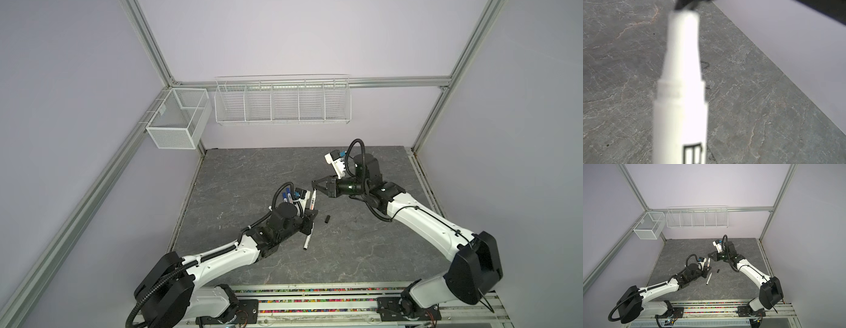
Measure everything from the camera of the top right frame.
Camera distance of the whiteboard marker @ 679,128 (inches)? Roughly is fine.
2 inches, roughly.

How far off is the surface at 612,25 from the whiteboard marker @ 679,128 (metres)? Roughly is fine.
Just about 0.44 metres.

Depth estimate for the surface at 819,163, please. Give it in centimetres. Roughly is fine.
Its depth is about 44 centimetres.

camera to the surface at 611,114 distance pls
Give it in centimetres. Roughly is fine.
That's 29 centimetres.

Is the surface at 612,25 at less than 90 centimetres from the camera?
yep

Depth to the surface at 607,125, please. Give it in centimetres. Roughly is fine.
It's roughly 28 centimetres from the lens.

